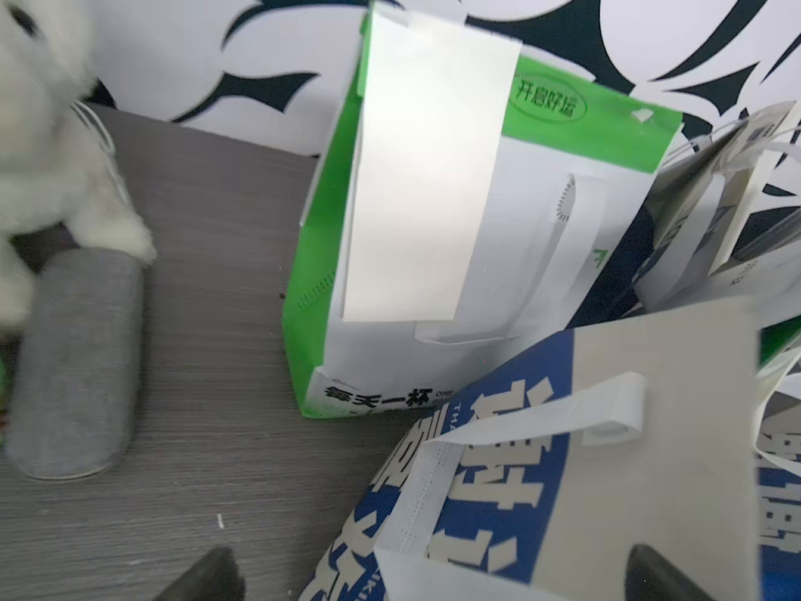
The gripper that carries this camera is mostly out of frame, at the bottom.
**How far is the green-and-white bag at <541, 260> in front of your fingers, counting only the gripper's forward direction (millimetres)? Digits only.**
173

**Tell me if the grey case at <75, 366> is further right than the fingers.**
No.

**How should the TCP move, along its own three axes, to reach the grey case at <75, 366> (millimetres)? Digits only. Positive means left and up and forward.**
[216, -35, 153]

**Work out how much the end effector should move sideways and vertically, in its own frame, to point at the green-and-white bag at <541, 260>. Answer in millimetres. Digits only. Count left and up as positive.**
[-70, 22]

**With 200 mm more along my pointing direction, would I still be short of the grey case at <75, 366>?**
No.

